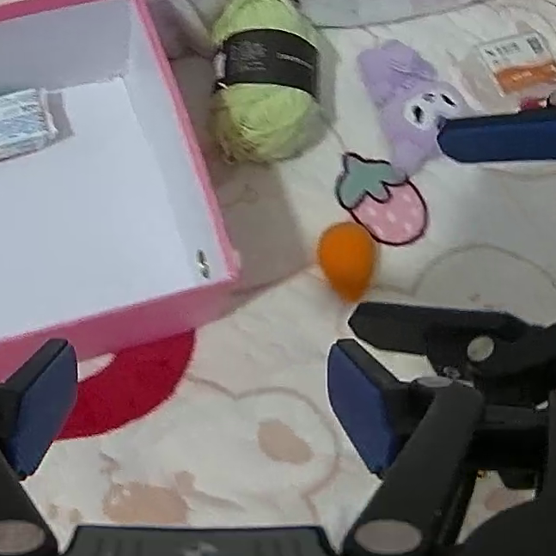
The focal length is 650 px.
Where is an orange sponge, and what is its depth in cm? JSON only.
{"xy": [348, 259], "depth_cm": 42.1}
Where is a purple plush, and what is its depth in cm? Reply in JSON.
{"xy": [412, 102], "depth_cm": 47.1}
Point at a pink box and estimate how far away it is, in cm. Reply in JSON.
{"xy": [215, 223], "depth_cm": 33.5}
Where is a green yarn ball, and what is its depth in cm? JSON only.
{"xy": [266, 76], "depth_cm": 42.2}
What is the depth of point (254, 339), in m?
0.419
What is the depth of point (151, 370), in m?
0.403
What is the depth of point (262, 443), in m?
0.389
